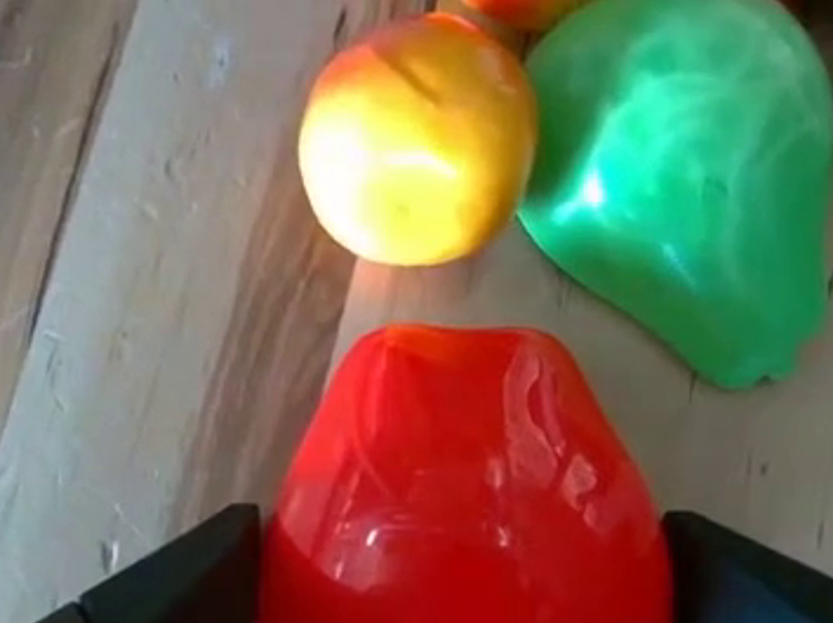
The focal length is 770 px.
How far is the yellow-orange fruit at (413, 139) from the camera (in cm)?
9.8
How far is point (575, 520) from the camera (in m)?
0.090
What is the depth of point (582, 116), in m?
0.100
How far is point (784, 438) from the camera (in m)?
0.115
